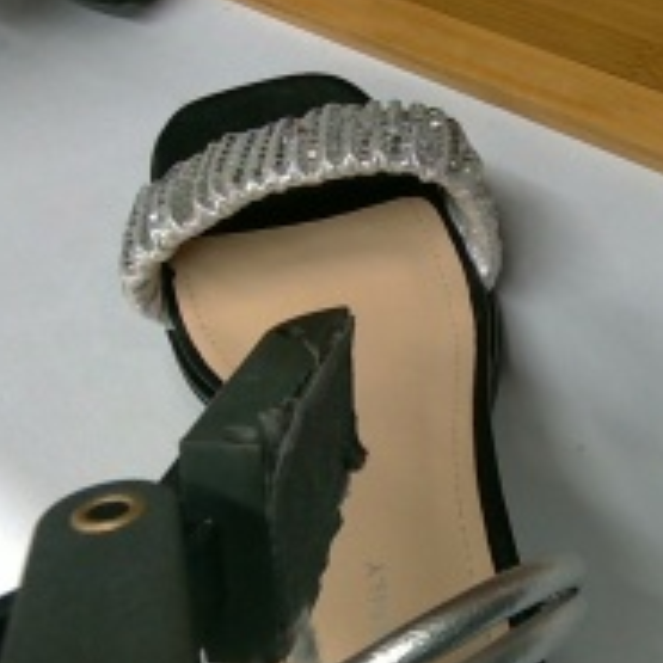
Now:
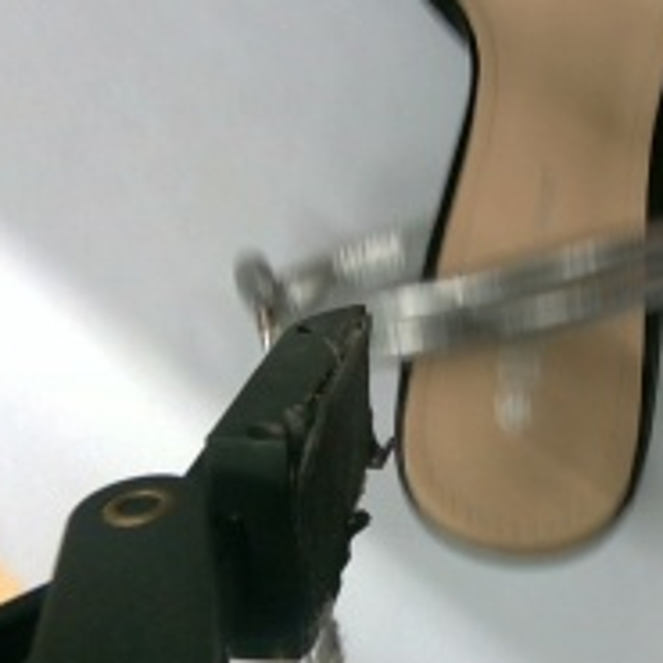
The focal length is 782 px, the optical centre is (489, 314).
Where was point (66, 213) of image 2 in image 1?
out of view
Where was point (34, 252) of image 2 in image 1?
out of view
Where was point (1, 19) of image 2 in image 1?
out of view
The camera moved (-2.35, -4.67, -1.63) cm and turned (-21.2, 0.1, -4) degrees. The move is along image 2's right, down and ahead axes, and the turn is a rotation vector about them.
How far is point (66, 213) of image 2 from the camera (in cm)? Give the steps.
Same point in image 1: out of view, so can't triangulate
Depth ≈ 22.7 cm
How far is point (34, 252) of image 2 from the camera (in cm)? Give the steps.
Same point in image 1: out of view, so can't triangulate
Depth ≈ 22.7 cm
